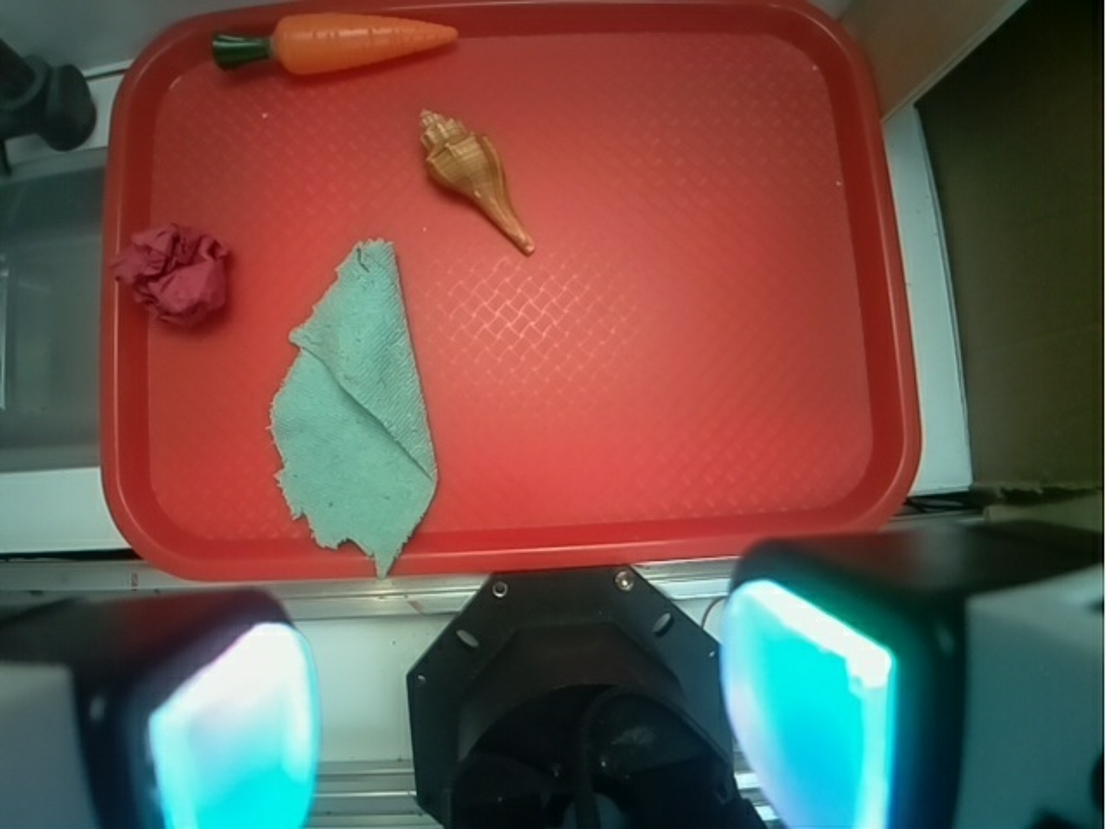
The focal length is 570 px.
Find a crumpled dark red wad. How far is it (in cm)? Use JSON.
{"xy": [173, 273], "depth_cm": 25.6}
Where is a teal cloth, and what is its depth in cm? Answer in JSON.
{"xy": [355, 430], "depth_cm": 27.7}
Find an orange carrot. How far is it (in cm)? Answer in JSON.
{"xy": [336, 45], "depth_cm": 27.6}
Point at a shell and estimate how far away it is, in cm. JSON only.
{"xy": [472, 173], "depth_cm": 26.7}
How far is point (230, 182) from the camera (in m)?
0.291
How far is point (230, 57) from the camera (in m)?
0.274
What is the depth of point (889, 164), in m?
0.301
